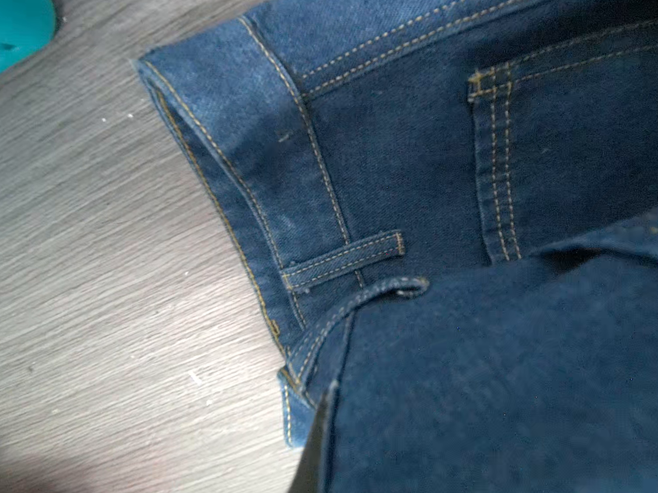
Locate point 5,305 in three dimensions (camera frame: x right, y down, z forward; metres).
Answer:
(-0.197, 0.034, 0.192)

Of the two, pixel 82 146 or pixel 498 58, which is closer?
pixel 498 58

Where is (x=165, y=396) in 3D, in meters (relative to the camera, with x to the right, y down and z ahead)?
(-0.103, 0.089, 0.194)

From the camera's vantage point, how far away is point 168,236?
171 mm

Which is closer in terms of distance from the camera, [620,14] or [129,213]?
[620,14]

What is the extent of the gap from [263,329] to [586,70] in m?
0.197

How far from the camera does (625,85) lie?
0.118 m

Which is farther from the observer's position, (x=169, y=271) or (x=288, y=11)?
(x=169, y=271)

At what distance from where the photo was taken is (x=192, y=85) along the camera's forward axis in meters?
0.144

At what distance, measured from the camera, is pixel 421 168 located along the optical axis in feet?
0.457

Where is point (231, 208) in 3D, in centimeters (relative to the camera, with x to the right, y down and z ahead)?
(-5.2, -1.9, 16.2)

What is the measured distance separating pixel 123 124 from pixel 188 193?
4.6cm

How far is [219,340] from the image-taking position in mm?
181

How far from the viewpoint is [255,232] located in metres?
0.164

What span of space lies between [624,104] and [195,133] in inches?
7.78

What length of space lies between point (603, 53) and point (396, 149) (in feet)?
0.304

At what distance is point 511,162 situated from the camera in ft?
0.433

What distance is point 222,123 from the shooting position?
0.143 meters

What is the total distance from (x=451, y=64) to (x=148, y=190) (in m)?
0.164

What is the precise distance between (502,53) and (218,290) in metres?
0.179

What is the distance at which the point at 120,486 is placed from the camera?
21.4 centimetres
